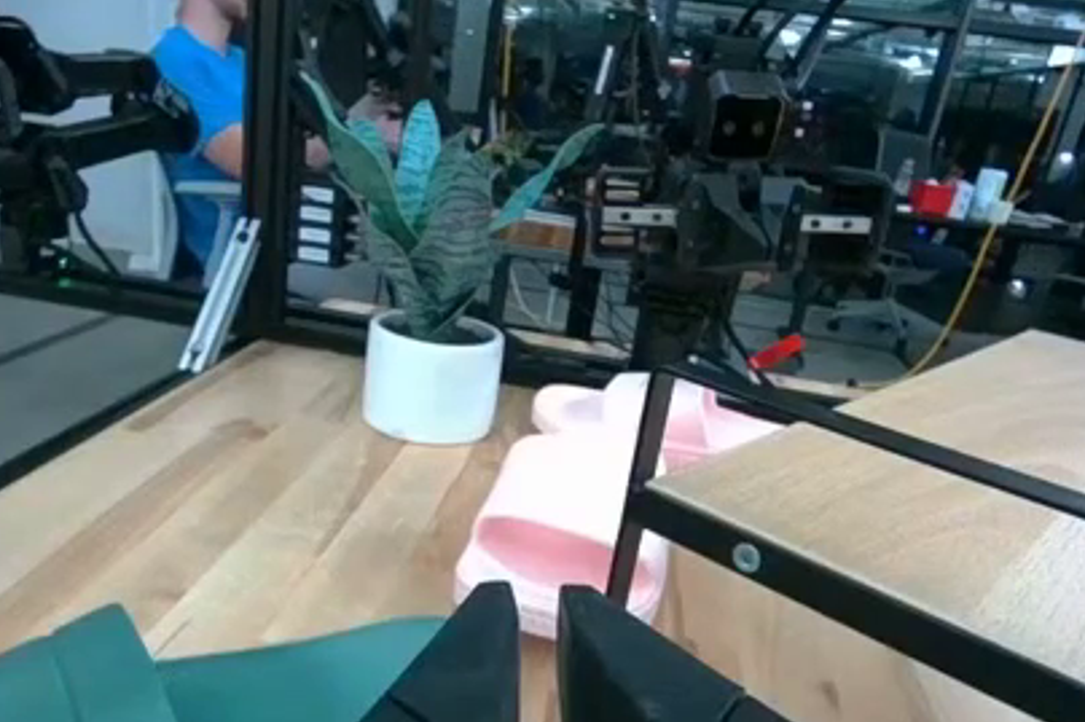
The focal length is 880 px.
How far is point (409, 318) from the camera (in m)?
0.63
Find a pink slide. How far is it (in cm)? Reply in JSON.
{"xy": [546, 527], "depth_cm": 43.0}
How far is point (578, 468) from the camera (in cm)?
46.2
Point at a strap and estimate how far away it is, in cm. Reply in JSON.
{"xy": [76, 680], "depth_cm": 26.4}
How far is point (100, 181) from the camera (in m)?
0.91
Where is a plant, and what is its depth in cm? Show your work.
Pixel: (433, 229)
Endpoints: (415, 335), (447, 140)
Apparent size = sqrt((447 - 415)^2 + (335 - 140)^2) = 198 px
True size: about 13.5 cm
Distance = focal length * true size / apparent size = 880 * 13.5 / 198 = 60.0 cm
